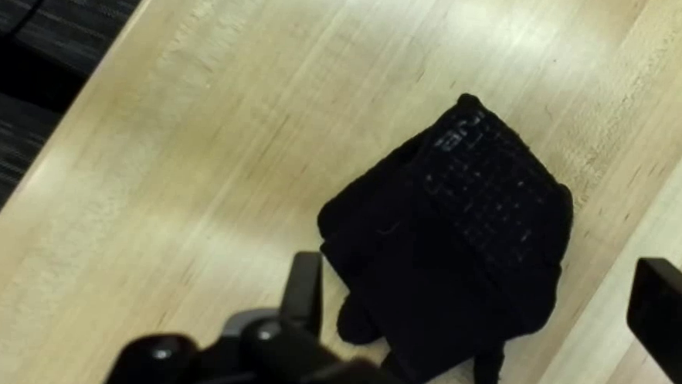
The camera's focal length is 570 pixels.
The range from the camera to the black folded glove at column 452, row 266 is 0.235 m.
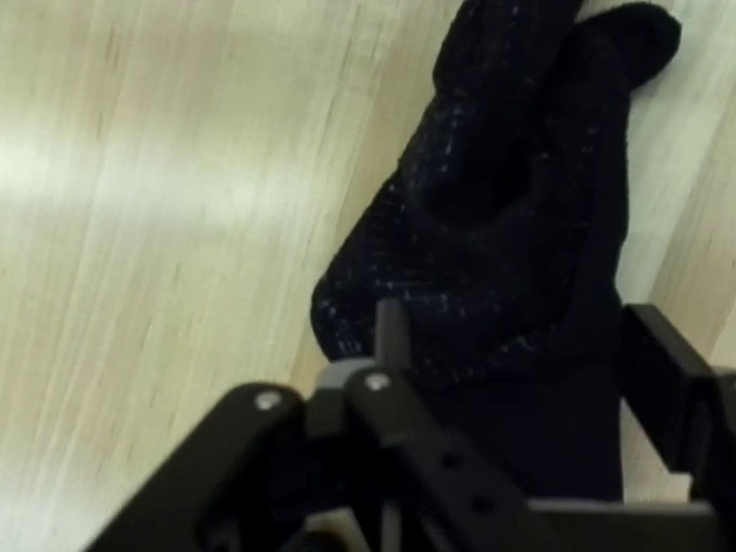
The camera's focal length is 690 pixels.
The range from the camera to the black knit glove at column 472, row 288 is 0.192 m.
